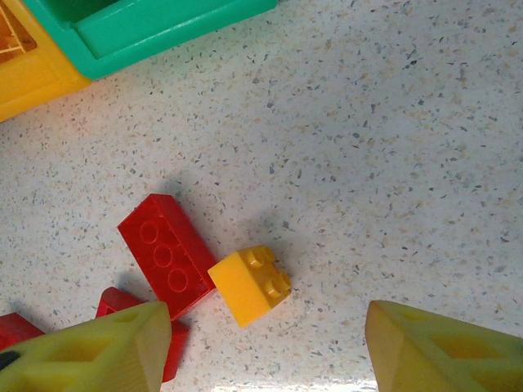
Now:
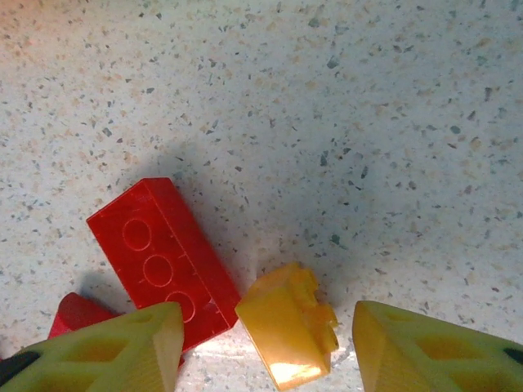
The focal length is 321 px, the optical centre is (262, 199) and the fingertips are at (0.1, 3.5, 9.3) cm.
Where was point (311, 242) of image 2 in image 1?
[270, 229]
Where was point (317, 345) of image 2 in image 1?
[262, 291]
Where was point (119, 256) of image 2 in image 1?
[139, 251]
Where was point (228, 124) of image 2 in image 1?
[208, 154]
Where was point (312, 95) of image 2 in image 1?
[259, 126]
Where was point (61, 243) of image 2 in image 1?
[105, 253]
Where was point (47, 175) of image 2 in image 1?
[96, 205]
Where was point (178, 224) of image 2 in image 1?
[175, 222]
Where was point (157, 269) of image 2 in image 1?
[162, 255]
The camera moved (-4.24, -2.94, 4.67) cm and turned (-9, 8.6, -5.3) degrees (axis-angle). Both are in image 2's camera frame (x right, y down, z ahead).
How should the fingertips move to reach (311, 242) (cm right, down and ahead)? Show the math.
Same point in image 1: (270, 229)
Lens distortion: small
Without the rotation = (270, 229) rotated by (9, -8.6, 5.3) degrees = (221, 177)
Disparity in x = 221 − 311 = -90 px
Pixels from centre = 221 − 262 = -41 px
Depth = (focal length × move right − pixels from centre × move ahead) ÷ disparity = (321 × (-4.24) − (-41) × 4.67) ÷ (-90) = (-1361.04 − (-191.47)) ÷ (-90) = -1169.57 ÷ (-90) = 13.0 cm
Right of the camera = (x − centre x) × depth ÷ focal length = (311 − 262) × 13.0 ÷ 321 = 2.0 cm
Down from the camera = (y − centre y) × depth ÷ focal length = (242 − 199) × 13.0 ÷ 321 = 1.7 cm
Offset = (right, down, depth) − fingertips = (2.0, 1.7, 13.0) − (0.1, 3.5, 9.3) = (1.9, -1.8, 3.7) cm
If I closed now, would that point be between the fingertips? no
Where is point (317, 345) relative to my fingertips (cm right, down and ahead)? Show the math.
Same point in image 1: (262, 291)
Lens distortion: small
Without the rotation = (262, 291) rotated by (9, -8.6, 5.3) degrees = (208, 237)
Disparity in x = 208 − 317 = -109 px
Pixels from centre = 208 − 262 = -54 px
Depth = (focal length × move right − pixels from centre × move ahead) ÷ disparity = (321 × (-4.24) − (-54) × 4.67) ÷ (-109) = (-1361.04 − (-252.18)) ÷ (-109) = -1108.86 ÷ (-109) = 10.2 cm
Right of the camera = (x − centre x) × depth ÷ focal length = (317 − 262) × 10.2 ÷ 321 = 1.7 cm
Down from the camera = (y − centre y) × depth ÷ focal length = (345 − 199) × 10.2 ÷ 321 = 4.6 cm
Offset = (right, down, depth) − fingertips = (1.7, 4.6, 10.2) − (0.1, 3.5, 9.3) = (1.6, 1.1, 0.9) cm
If I closed now, would that point be between the fingertips? maybe
